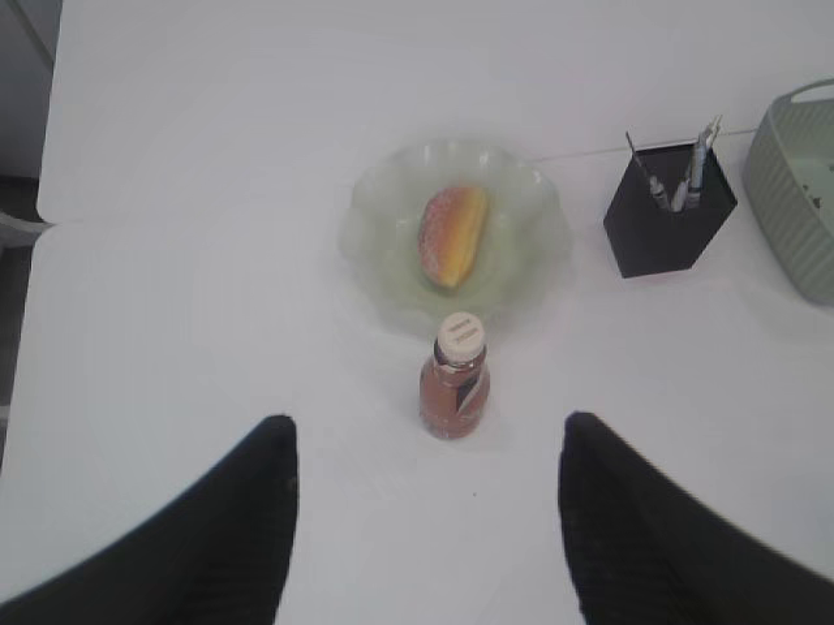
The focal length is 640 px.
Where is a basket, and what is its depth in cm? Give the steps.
Pixel: (789, 169)
Opposite edges: (788, 94), (788, 274)
Size in the image = 274 − 94 = 180 px
Real size ≈ 17.9 cm
Depth = focal length × real size / size in the image = 640 × 17.9 / 180 = 63.6 cm
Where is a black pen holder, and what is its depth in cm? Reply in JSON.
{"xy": [653, 240], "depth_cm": 58.4}
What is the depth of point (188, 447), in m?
0.563
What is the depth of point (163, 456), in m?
0.559
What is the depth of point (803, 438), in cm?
56.4
